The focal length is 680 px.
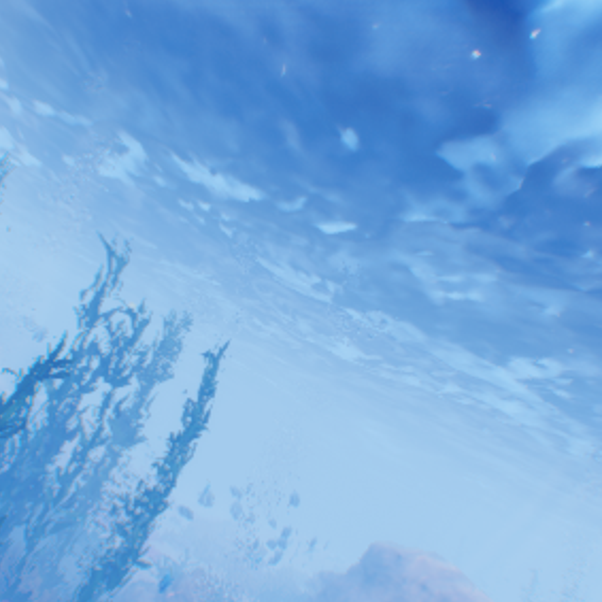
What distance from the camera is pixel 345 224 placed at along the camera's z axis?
1954cm

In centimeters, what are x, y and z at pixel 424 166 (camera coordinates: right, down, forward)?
(254, -275, 1466)

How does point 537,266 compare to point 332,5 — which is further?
point 537,266

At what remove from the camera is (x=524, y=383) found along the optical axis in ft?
84.1

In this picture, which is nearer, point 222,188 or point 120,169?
point 222,188

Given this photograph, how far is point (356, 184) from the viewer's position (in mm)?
16881

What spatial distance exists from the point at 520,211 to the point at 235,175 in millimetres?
8704

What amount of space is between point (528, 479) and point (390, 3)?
1596 inches

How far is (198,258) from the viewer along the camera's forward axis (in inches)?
1247

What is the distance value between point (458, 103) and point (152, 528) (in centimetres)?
2758

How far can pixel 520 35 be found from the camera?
10122 mm

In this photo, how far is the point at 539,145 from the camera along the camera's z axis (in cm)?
1222

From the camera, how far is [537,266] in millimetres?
16437

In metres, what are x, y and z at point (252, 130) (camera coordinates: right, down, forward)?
(-1.24, -4.08, 16.86)

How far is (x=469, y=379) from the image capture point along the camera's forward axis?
2882cm

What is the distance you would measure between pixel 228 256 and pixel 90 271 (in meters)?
27.4

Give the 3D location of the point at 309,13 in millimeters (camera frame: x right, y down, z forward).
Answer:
(106, -4769, 11828)

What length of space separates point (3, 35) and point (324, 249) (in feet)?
36.4

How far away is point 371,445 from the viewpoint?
243ft

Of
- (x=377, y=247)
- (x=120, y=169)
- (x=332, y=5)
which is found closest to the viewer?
(x=332, y=5)

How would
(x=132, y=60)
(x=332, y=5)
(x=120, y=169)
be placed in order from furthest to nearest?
(x=120, y=169) > (x=132, y=60) > (x=332, y=5)

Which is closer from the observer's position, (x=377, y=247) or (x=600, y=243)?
(x=600, y=243)

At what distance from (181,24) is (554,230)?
8684 millimetres
